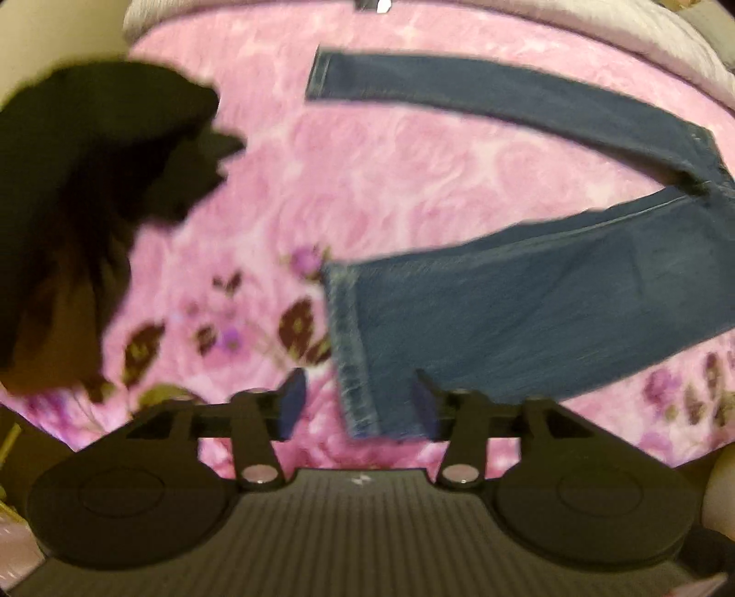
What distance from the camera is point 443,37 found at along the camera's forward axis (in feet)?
1.626

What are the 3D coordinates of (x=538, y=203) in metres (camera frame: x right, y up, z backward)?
(0.193, 0.112, -0.335)

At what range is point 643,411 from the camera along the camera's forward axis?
0.241 meters

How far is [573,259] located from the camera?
301 mm

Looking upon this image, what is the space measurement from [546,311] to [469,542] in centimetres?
27.1

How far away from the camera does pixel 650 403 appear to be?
9.53 inches

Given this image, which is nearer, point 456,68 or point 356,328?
point 356,328

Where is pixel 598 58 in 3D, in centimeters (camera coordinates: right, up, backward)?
(57.2, 60.5, -52.0)

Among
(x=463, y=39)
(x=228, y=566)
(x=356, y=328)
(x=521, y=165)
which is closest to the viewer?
(x=228, y=566)

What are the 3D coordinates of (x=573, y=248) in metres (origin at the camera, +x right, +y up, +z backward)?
(0.217, 0.058, -0.307)

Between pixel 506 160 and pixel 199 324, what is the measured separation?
376 millimetres

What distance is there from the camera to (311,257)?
29.8cm

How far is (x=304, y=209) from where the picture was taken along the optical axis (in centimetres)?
32.0

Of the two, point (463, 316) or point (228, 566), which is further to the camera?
point (463, 316)

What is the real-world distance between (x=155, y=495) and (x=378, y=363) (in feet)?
0.706

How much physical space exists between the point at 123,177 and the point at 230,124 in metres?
0.173

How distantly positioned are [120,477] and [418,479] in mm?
64

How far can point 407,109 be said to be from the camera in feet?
1.289

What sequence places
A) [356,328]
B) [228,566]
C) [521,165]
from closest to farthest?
[228,566], [356,328], [521,165]

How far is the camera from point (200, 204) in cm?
31.9

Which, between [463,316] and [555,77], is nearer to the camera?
[463,316]

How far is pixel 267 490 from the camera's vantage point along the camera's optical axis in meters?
0.060

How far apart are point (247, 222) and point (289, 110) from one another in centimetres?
19.8
